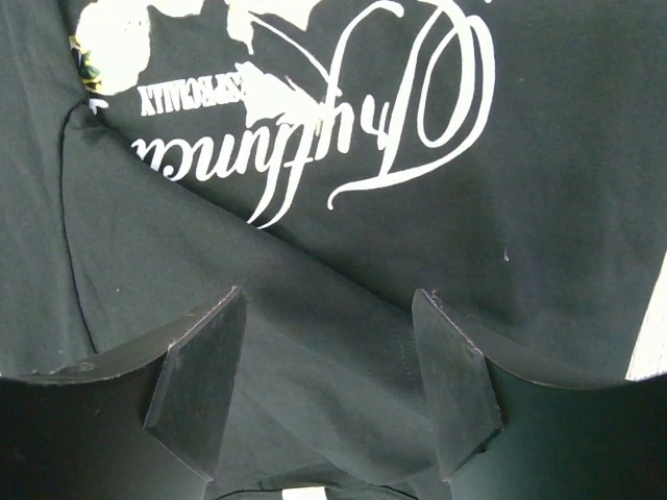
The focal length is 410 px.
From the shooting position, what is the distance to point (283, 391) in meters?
0.20

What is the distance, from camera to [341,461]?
0.20m

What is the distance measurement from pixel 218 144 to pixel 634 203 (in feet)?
0.55

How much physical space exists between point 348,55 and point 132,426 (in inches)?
5.38

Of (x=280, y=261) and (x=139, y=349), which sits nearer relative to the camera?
(x=139, y=349)

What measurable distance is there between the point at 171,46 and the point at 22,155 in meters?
0.09

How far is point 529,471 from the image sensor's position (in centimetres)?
6.4

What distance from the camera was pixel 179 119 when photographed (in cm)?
16.8

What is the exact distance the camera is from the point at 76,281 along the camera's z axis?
7.80 inches

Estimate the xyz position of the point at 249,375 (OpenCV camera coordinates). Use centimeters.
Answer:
(-4.1, 6.1, 19.7)

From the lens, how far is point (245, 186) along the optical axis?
175 millimetres

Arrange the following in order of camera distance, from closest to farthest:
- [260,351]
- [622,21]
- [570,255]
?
[622,21]
[570,255]
[260,351]

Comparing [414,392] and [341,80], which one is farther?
[414,392]

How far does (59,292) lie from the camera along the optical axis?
201mm

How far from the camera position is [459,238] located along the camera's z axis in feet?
0.55

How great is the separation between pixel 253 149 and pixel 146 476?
0.12m

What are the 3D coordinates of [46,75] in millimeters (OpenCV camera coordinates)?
(-120, -72, 168)

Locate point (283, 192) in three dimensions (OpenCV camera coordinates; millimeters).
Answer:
(-22, -24, 174)

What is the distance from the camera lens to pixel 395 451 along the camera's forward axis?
7.81 inches

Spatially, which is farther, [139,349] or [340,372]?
[340,372]

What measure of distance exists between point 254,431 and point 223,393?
4.17 inches

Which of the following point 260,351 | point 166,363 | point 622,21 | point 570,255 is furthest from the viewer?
point 260,351

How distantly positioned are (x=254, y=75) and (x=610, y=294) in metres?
0.17
